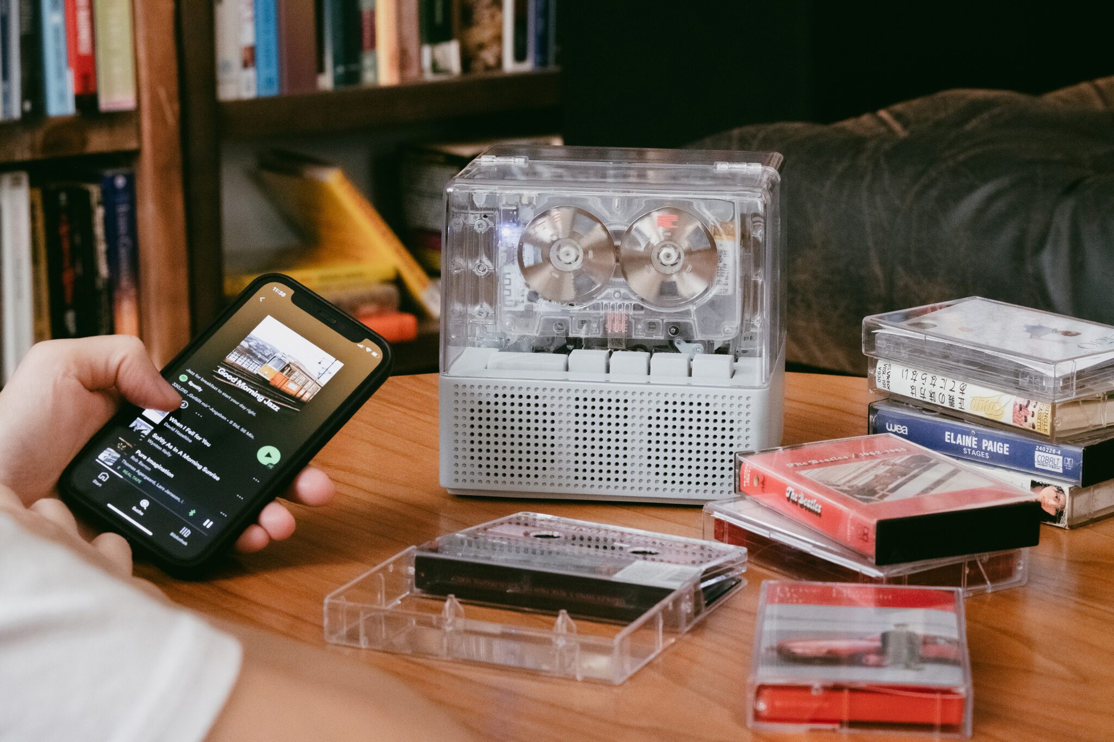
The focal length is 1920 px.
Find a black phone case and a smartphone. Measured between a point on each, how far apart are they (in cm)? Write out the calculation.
Black phone case: pixel (285, 464), depth ≈ 78.0 cm
Smartphone: pixel (228, 425), depth ≈ 79.2 cm
Difference in the image plane ≈ 2.9 cm
Depth difference = 79.2 - 78.0 = 1.2 cm
Distance = √(difference in the image plane² + depth difference²) = √(2.9² + 1.2²) = 3.1 cm
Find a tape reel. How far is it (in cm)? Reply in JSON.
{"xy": [668, 258], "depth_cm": 84.6}
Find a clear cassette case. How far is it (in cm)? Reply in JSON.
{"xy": [539, 596], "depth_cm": 71.7}
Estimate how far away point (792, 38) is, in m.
1.752
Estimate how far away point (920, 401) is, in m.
0.861
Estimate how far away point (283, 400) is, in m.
0.796
